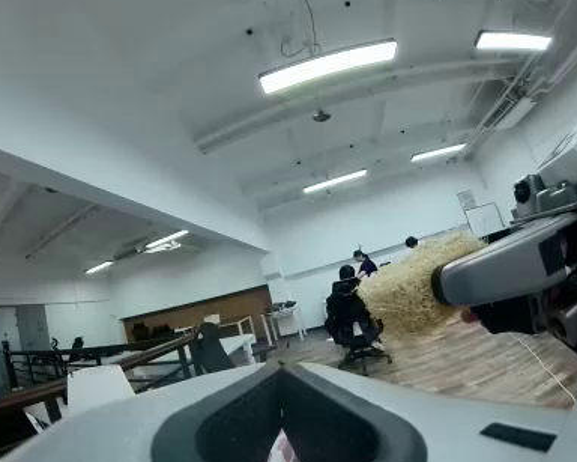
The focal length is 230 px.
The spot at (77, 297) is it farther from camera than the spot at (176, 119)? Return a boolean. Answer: true
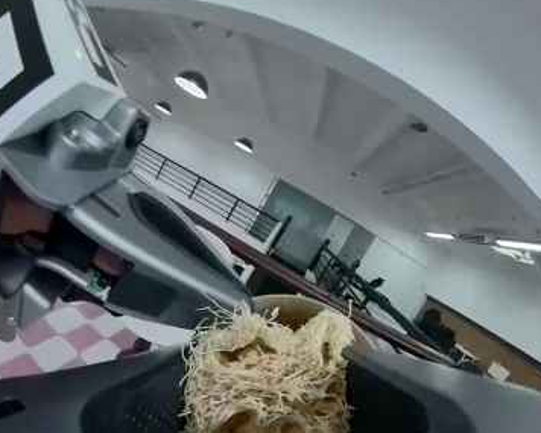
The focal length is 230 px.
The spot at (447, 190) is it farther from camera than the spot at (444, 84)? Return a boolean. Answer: true
